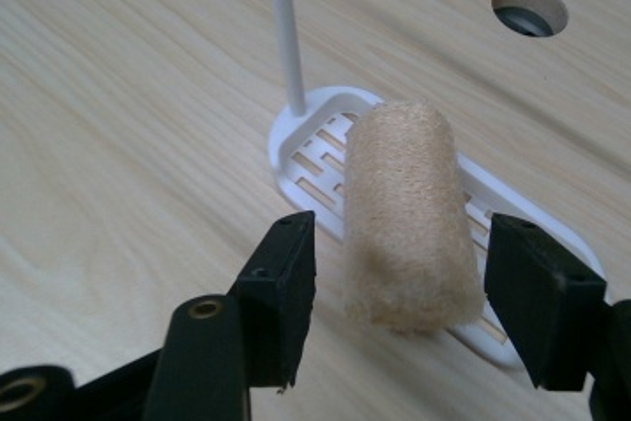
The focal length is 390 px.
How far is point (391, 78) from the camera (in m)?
0.215
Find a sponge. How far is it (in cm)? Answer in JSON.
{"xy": [412, 287], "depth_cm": 12.0}
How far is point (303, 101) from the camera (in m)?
0.175
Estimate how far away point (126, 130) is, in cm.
19.1
